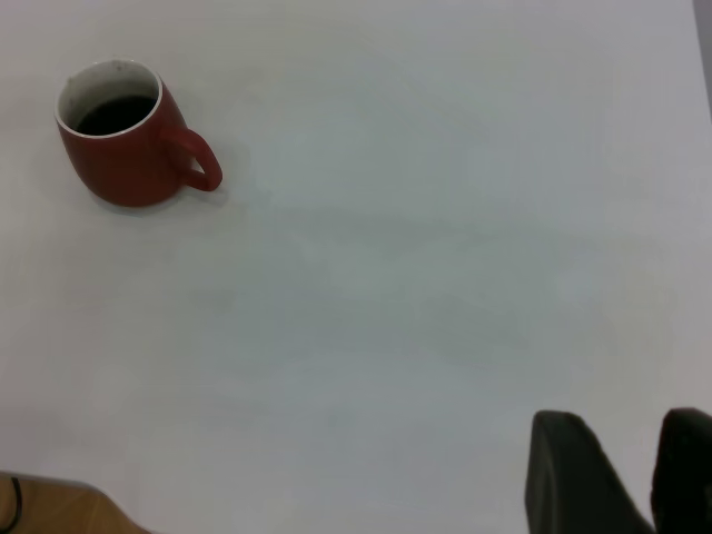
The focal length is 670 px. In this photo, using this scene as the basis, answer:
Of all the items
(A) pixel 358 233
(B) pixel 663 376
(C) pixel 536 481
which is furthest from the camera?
(A) pixel 358 233

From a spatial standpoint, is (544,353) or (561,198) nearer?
(544,353)

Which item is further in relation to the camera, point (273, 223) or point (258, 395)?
point (273, 223)

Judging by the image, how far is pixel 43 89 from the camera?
0.633m

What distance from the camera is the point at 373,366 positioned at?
0.507 meters

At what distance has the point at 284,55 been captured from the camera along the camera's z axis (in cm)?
66.0

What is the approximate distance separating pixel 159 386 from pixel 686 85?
1.808 ft

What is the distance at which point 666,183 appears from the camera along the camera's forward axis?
59.3 centimetres

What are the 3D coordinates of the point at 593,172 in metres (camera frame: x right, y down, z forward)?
(0.214, -0.088, 0.598)

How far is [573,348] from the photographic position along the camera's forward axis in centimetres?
51.6

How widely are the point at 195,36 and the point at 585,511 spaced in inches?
26.11

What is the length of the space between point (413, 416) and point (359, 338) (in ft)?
0.235

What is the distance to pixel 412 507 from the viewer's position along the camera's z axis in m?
0.458

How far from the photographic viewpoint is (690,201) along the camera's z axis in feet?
1.916

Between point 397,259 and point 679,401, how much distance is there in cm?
23.3

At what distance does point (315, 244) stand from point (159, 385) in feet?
0.541

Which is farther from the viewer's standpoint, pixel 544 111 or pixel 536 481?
pixel 544 111

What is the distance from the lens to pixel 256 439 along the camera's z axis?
479 mm

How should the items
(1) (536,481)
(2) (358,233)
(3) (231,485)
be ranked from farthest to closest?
(2) (358,233)
(3) (231,485)
(1) (536,481)

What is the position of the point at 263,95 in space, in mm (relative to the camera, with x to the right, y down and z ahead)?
(-81, -166, 635)

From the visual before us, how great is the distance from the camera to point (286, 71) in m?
0.650

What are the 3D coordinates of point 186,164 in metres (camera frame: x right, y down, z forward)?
(-0.132, -0.088, 0.550)

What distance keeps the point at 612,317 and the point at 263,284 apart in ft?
0.901
